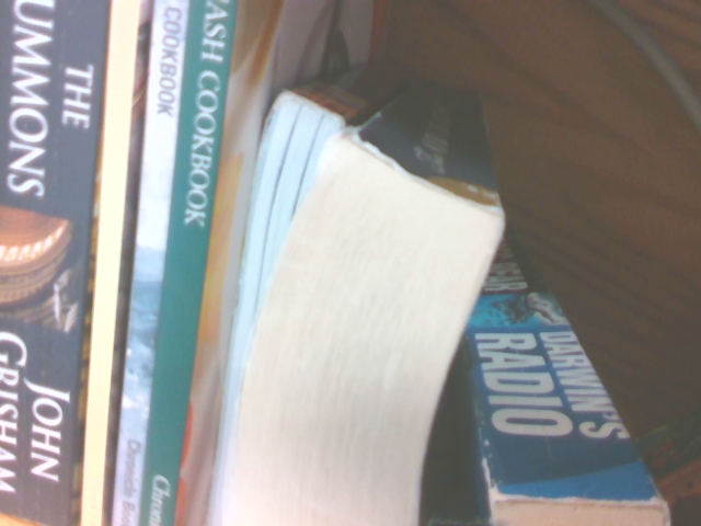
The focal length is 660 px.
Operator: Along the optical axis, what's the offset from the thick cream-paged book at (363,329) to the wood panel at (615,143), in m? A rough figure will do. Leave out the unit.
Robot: 0.28
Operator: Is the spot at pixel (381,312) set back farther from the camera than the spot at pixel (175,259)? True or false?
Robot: False.
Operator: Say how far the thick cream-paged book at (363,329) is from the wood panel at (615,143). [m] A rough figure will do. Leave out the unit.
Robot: 0.33
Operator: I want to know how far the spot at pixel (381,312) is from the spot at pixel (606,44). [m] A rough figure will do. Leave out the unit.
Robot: 0.33
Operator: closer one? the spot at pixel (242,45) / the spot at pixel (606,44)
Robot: spot at pixel (242,45)
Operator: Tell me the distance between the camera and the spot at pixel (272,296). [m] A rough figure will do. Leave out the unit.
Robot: 0.12
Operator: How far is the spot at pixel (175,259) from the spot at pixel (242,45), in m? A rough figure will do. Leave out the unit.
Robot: 0.05
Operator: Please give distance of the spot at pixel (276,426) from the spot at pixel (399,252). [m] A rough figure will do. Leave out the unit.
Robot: 0.04
